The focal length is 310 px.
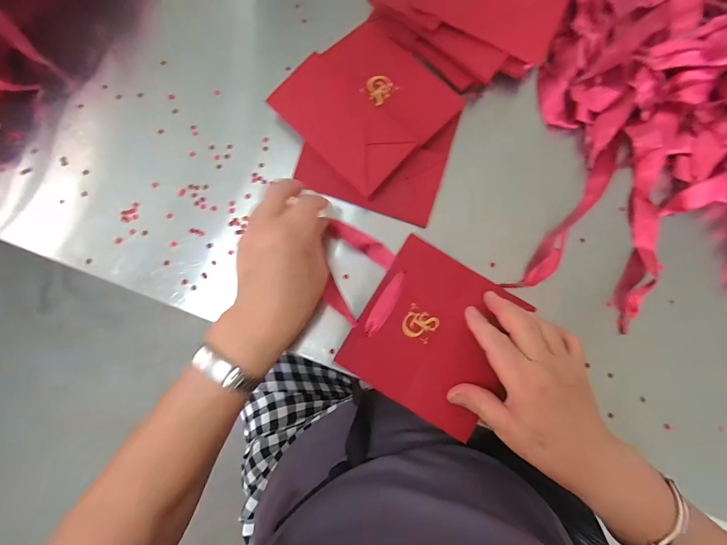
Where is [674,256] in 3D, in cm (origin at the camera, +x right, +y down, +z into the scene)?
(35.6, -1.8, 35.6)

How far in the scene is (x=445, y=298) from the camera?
29.3 centimetres

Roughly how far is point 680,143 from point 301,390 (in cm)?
51.2

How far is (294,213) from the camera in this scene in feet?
0.773

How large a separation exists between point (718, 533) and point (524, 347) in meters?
0.170

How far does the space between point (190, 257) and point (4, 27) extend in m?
0.266

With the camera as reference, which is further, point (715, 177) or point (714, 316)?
point (714, 316)

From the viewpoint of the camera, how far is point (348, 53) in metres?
0.313

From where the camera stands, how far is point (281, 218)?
0.750 feet

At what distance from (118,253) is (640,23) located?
55.7cm

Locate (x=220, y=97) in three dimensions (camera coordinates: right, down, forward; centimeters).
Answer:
(-14.9, -18.1, 32.4)

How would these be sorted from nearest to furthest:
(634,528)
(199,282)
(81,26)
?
1. (634,528)
2. (199,282)
3. (81,26)

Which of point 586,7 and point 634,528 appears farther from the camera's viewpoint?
point 586,7

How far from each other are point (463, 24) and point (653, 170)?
23.6 cm

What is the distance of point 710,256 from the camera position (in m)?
0.332

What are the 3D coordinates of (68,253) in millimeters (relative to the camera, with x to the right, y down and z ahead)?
(-278, -17, 293)

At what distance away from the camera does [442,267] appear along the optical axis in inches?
11.59

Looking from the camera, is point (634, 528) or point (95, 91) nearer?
point (634, 528)

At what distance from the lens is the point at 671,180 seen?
0.317 metres

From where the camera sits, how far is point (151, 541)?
0.637ft

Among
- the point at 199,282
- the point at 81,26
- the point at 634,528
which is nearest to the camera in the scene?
the point at 634,528

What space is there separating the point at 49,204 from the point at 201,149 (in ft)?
0.487

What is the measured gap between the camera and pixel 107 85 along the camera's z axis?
32.3 cm
